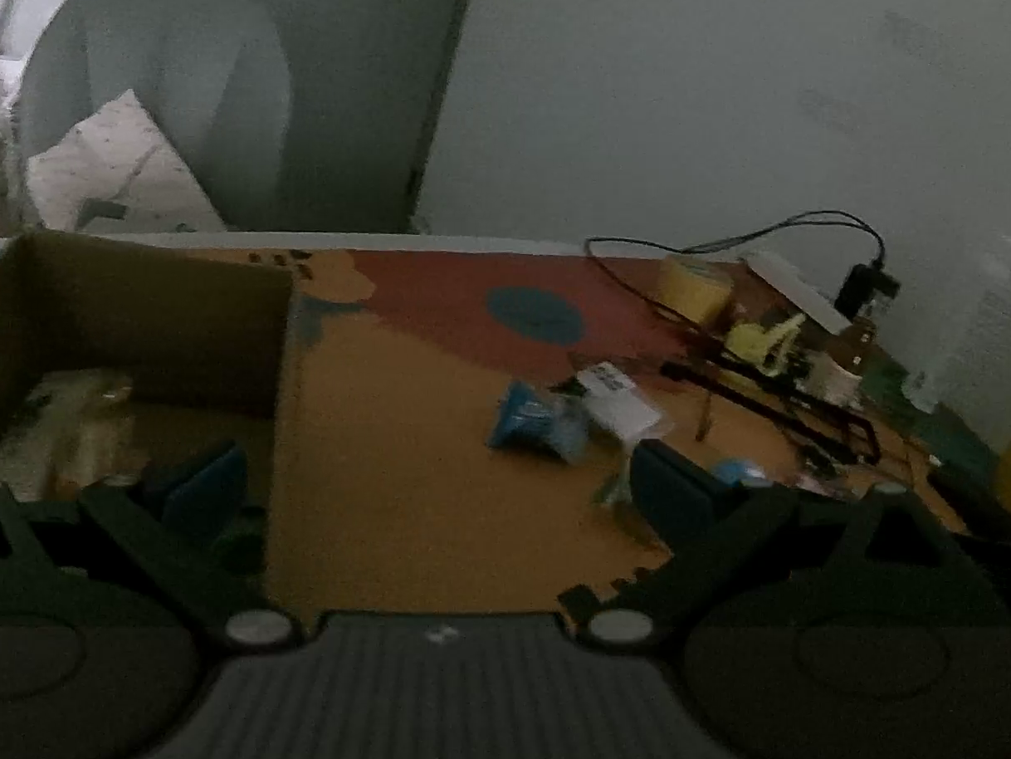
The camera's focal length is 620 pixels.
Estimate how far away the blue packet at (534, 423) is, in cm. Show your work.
True size ≈ 5.8 cm
Opposite edges: (498, 412), (587, 440)
Size in the image = √((587 − 498)² + (440 − 412)²) = 93 px
Distance = focal length × true size ÷ size in the image = 620 × 5.8 ÷ 93 = 38.7 cm
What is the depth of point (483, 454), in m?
0.363
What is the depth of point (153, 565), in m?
0.070
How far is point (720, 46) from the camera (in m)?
0.983
